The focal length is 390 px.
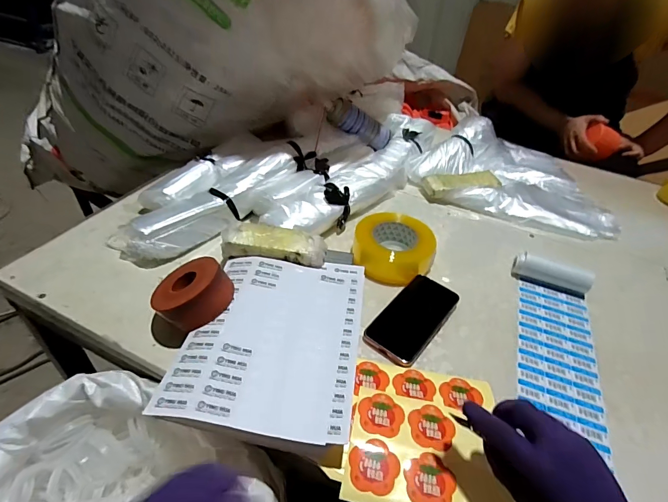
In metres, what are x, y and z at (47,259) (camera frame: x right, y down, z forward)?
(-0.435, 0.013, 0.594)

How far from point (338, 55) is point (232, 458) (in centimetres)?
70.5

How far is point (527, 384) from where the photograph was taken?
521 mm

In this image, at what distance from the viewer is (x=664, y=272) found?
2.329 feet

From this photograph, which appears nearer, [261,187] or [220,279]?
[220,279]

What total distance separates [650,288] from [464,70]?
2.012m

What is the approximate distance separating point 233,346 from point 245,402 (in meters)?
0.074

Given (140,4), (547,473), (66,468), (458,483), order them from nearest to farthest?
(547,473) < (458,483) < (66,468) < (140,4)

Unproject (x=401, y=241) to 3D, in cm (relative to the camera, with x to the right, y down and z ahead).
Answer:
(12.2, -1.8, 70.6)

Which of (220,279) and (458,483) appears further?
(220,279)

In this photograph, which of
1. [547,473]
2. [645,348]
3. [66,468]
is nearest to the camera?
[547,473]

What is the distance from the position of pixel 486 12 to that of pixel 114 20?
1986 millimetres

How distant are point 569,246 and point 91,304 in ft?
2.683

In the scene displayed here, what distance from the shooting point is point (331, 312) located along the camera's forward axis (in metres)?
0.539

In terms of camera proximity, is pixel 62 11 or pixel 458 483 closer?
pixel 458 483

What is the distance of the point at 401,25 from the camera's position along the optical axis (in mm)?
743

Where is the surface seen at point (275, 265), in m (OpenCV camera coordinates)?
(-0.089, 0.022, 0.589)

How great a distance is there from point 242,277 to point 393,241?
279 millimetres

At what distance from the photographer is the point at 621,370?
1.838ft

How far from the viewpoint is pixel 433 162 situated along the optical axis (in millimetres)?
890

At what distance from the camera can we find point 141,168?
950 millimetres

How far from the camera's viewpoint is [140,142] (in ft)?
2.963

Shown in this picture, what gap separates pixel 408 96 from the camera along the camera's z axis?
6.606 feet
